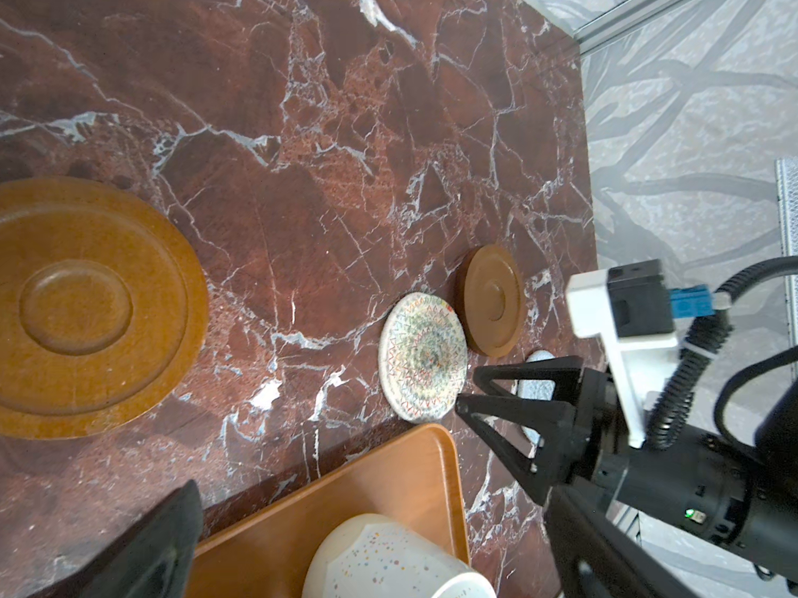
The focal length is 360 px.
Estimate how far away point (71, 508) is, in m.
0.167
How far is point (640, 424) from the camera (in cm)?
19.9
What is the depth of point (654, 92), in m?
0.556
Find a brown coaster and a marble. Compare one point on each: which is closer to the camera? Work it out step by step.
Brown coaster: pixel (49, 289), depth ~ 16.0 cm
Marble: pixel (347, 132), depth ~ 27.3 cm
Depths: 16.0 < 27.3
Closer: brown coaster
